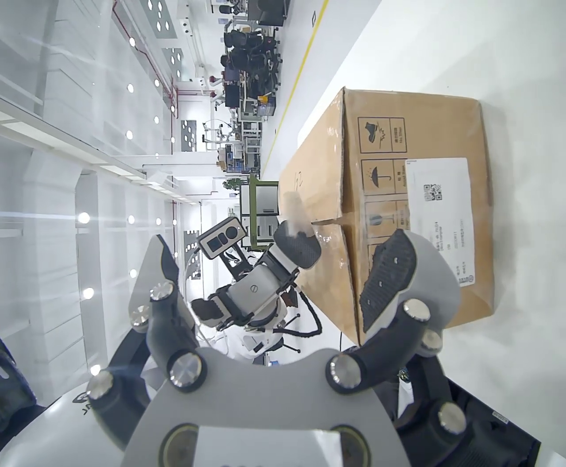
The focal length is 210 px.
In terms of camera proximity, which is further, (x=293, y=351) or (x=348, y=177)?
(x=293, y=351)

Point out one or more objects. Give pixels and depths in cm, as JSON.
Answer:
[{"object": "white label", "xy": [442, 199], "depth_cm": 19.7}]

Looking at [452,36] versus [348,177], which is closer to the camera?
[348,177]

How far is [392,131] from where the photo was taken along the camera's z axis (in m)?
0.19

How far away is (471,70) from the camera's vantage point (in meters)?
0.21

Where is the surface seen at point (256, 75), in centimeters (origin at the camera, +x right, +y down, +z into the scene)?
(-40.9, -306.3, 420.8)

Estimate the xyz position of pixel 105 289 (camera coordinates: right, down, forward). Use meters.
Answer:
(-3.826, 1.433, 4.553)

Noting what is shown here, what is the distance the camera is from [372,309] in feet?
0.28

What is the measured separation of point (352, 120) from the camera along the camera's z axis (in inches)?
7.27

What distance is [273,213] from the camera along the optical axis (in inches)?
91.18

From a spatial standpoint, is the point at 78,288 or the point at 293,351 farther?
the point at 78,288

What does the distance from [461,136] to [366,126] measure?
10.8 centimetres

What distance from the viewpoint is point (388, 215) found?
19.1 centimetres

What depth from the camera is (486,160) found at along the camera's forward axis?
0.686 ft

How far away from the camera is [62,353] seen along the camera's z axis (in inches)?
136.33

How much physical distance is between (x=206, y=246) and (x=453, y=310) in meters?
0.27

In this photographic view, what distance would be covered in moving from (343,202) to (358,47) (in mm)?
439

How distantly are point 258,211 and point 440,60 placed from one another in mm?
2091
